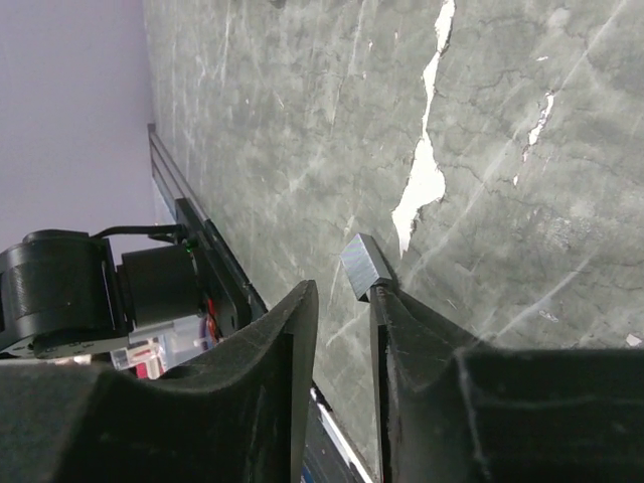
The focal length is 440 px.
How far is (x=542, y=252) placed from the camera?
0.091 m

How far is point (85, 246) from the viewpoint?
0.332m

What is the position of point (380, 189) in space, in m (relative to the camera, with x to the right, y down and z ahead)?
(0.020, -0.017, 0.143)

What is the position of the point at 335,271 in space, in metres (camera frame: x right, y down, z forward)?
(0.006, 0.012, 0.183)

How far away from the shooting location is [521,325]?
3.93 inches

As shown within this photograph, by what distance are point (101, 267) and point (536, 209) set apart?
32.5 cm

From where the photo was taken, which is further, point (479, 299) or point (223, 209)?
point (223, 209)

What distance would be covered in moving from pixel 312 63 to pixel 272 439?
140 millimetres

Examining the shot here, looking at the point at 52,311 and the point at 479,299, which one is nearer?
the point at 479,299

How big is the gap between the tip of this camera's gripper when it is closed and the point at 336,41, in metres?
0.088

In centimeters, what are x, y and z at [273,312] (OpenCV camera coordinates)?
(-1.2, 1.8, 11.4)

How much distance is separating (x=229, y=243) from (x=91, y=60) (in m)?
0.342

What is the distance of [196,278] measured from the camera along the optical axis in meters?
0.364

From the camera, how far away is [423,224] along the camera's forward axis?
0.415ft

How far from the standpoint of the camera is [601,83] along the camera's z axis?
0.074m

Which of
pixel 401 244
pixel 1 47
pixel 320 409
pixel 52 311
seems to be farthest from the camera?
pixel 1 47

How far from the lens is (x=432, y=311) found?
12.8 cm

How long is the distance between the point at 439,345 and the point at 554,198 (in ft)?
0.127

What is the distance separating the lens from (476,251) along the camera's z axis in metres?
0.109

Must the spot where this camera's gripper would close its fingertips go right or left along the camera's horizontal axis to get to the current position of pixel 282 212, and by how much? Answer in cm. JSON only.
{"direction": "left", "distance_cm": 2.8}

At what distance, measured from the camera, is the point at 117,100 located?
552 millimetres

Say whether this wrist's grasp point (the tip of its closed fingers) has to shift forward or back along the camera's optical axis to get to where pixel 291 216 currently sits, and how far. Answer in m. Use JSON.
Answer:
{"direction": "forward", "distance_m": 0.067}

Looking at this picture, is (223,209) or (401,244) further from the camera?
(223,209)

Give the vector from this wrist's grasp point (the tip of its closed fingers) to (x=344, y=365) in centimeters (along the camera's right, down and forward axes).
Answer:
(0.2, 3.6, 4.1)

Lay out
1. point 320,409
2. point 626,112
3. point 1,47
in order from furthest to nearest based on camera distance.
point 1,47
point 320,409
point 626,112

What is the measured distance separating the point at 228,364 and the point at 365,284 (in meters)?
0.076

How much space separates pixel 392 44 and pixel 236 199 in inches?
7.48
